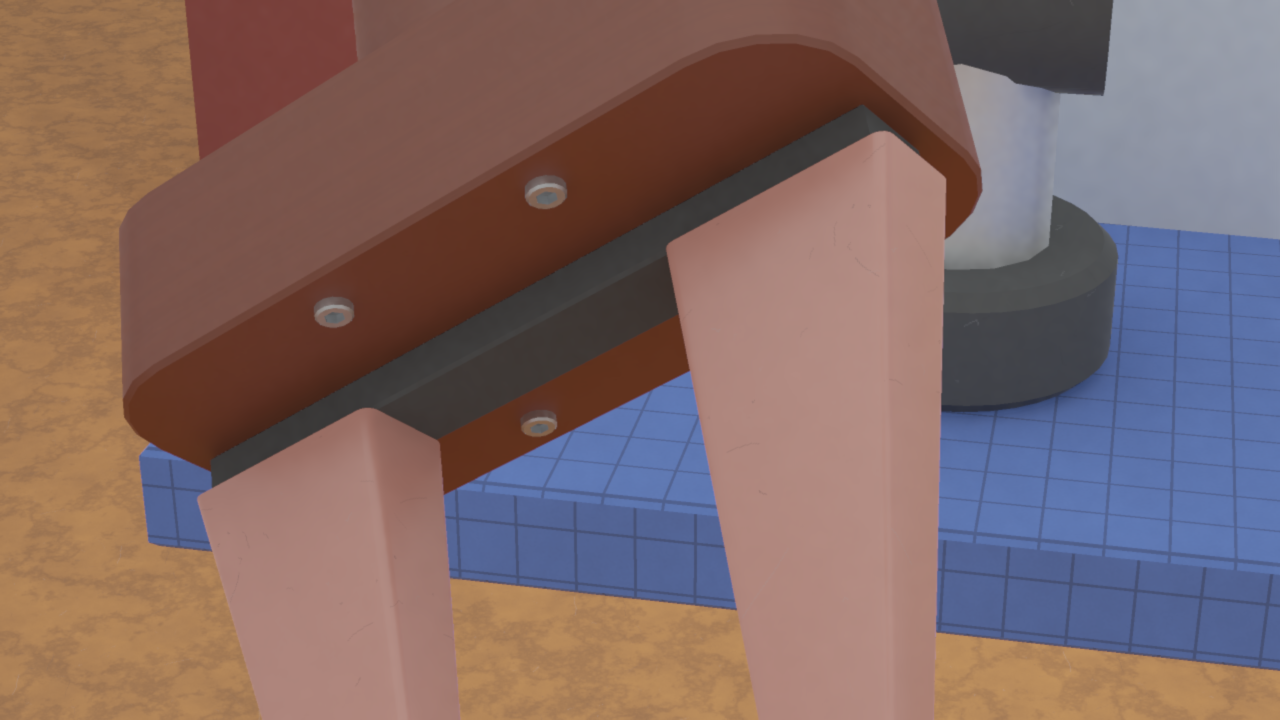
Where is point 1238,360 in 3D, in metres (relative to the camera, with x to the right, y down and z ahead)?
(0.166, 0.000, 0.654)

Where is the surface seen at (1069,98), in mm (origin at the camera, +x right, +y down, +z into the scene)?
(133, -81, 727)

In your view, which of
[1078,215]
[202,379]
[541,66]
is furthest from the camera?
[1078,215]

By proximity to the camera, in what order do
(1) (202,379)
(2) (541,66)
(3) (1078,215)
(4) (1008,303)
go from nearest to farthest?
(2) (541,66), (1) (202,379), (4) (1008,303), (3) (1078,215)

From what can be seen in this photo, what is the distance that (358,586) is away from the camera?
29.3 cm

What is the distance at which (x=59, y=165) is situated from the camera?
3181mm

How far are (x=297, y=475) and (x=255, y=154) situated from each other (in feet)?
0.138

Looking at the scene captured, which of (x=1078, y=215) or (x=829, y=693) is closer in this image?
(x=829, y=693)

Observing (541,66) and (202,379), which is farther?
(202,379)

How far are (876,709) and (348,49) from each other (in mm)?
2588

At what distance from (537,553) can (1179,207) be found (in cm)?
25.6

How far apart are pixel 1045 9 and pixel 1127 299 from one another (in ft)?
0.446

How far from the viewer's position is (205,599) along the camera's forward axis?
2193mm

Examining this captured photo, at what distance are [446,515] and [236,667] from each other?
1542mm

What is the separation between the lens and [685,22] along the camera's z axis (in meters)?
0.265

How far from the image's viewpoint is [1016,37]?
58.8 cm

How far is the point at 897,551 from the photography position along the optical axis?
0.819ft

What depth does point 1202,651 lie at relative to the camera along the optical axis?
570 millimetres

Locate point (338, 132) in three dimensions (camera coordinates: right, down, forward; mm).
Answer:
(-38, -29, 295)

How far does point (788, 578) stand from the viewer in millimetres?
255

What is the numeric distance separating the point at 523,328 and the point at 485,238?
0.045ft

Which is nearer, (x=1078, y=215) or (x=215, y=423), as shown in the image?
(x=215, y=423)

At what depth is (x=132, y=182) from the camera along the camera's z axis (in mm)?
3125
